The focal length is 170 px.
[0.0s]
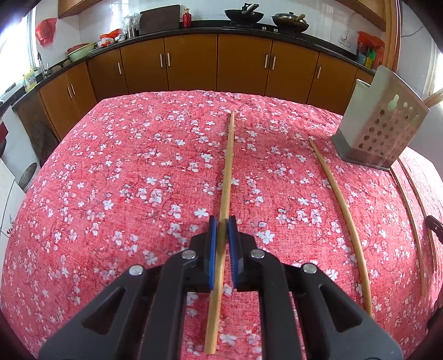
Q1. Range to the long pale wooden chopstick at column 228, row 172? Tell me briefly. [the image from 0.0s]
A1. About 15.9 cm from the camera.

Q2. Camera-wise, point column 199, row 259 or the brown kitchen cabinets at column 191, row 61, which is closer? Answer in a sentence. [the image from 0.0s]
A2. The closer one is point column 199, row 259.

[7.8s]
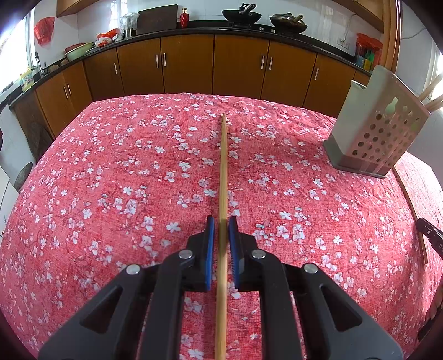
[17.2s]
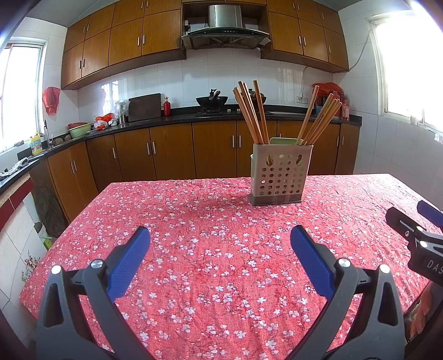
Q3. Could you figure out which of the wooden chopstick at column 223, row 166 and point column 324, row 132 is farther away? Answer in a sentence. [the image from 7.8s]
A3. I think point column 324, row 132.

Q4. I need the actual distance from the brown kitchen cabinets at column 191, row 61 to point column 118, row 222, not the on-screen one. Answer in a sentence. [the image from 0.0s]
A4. It comes to 124.5 cm.

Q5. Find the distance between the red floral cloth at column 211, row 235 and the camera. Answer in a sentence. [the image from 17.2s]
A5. The red floral cloth at column 211, row 235 sits about 29.7 cm away.

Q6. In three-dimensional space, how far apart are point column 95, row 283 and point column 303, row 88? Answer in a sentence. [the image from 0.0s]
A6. It's about 150.3 cm.

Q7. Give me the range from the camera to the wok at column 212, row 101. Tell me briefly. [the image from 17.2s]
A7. Roughly 144.1 cm.

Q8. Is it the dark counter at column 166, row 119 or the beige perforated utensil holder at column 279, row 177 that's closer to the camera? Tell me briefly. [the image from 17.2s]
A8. The beige perforated utensil holder, I think.

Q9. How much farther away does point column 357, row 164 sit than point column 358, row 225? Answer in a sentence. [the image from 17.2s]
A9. That's about 132.9 cm.

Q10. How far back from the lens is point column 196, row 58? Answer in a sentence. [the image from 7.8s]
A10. That's 96.3 cm.

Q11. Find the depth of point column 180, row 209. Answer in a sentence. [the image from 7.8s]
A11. It's roughly 13.6 cm from the lens.

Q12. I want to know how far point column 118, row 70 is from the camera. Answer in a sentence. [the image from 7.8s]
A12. It's 96.1 cm away.

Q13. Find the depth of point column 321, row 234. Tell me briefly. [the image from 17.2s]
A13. 27.3 cm, roughly.

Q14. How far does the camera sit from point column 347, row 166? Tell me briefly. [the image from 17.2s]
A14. Maybe 166.1 cm.

